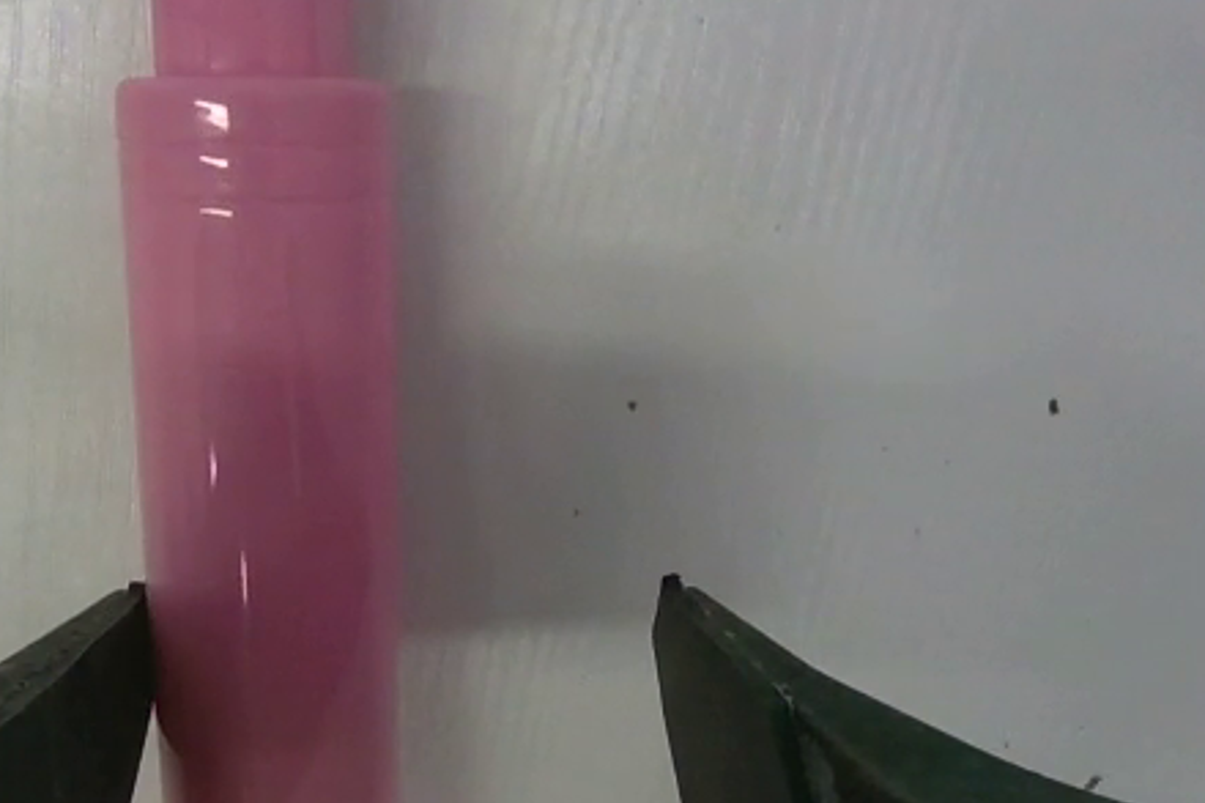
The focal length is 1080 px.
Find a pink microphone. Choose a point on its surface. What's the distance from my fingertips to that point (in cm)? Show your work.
Where the fingertips would meet: at (404, 611), depth: about 14.9 cm
Pink microphone: at (256, 141), depth: about 11.6 cm
Ahead = object depth - fingertip depth = 11.6 - 14.9 = -3.3 cm
Right of the fingertips: about -1.5 cm
Down from the fingertips: about -5.5 cm
Straight-line distance = sqrt(ahead^2 + right^2 + down^2) = sqrt((-3.3)^2 + (-1.5)^2 + (-5.5)^2) = 6.6 cm
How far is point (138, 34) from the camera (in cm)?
13.8
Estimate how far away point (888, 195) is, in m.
0.15
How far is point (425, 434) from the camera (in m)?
0.16
